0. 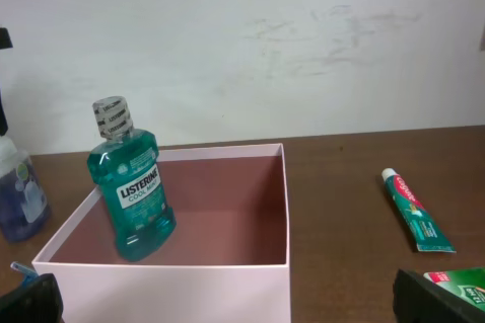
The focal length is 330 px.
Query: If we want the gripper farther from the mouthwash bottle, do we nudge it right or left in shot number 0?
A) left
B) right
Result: B
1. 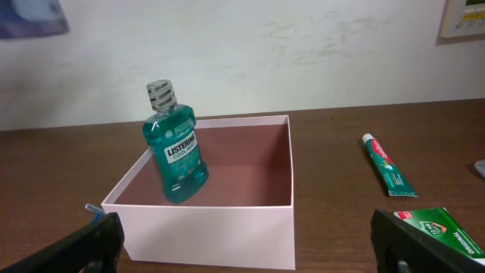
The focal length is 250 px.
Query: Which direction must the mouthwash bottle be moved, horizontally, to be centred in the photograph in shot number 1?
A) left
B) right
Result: B
